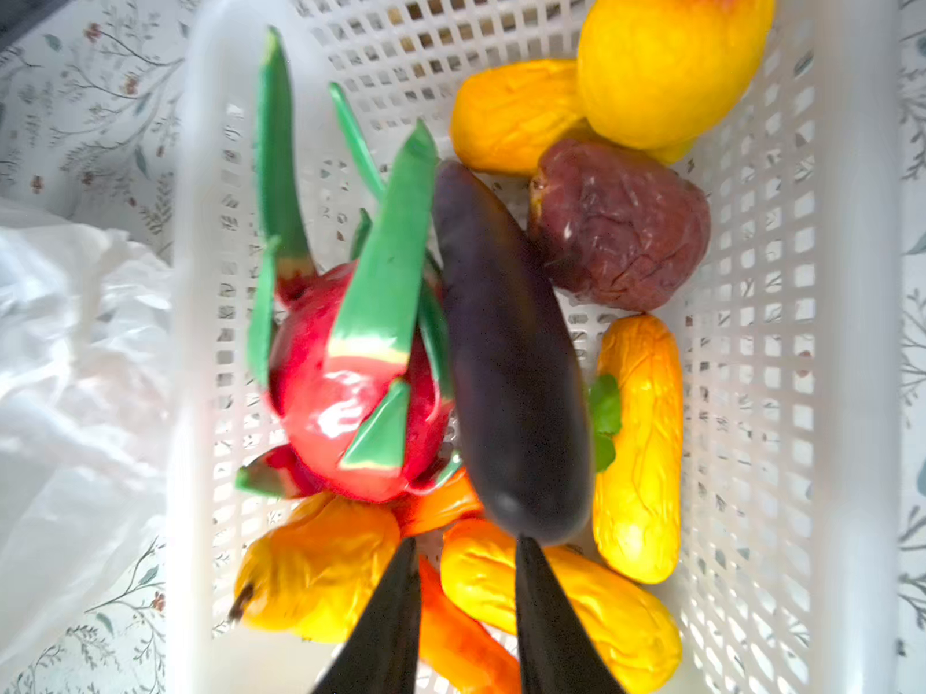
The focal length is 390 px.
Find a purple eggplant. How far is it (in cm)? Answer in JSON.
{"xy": [514, 365], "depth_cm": 12.7}
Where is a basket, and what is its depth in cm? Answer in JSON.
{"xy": [776, 594], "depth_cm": 13.6}
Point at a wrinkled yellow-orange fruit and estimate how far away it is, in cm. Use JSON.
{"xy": [669, 56], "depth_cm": 13.5}
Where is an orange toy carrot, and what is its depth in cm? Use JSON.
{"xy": [472, 661], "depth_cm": 18.3}
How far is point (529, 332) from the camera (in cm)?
13.3
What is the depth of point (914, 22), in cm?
18.5
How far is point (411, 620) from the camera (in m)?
0.087
